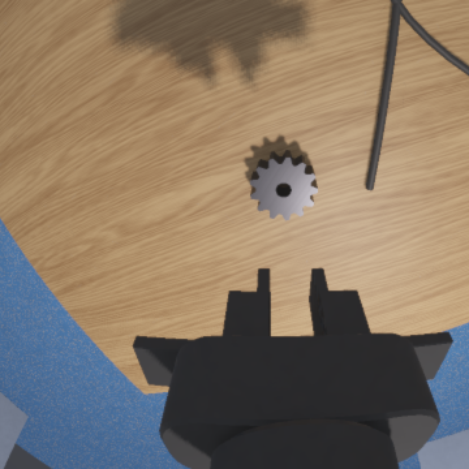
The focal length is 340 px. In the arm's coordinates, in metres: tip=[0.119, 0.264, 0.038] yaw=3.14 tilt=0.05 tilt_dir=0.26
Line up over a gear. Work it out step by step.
Gear: at (283, 196)
Going straight down, the gripper lands at: (288, 180)
Gap right in the picture ≈ -0.004 m
Gap up in the picture ≈ -0.007 m
Picture right, in the arm's axes = (cos(yaw), sin(yaw)) = (cos(3.14), sin(3.14)) = (-1.000, 0.002)
Picture up, in the arm's axes = (-sin(yaw), cos(yaw)) = (-0.002, -1.000)
Move = gap right * picture right + gap up * picture up = -0.004 * (-1.000, 0.002) + (-0.007) * (-0.002, -1.000) = (0.004, 0.007) m
Target = tip + move = (0.119, 0.264) + (0.004, 0.007) = (0.123, 0.271) m
Distance to move = sqrt(0.004^2 + 0.007^2) = 0.008 m
Lined up before the move (within 0.02 m)? 0.008 < 0.02, so yes
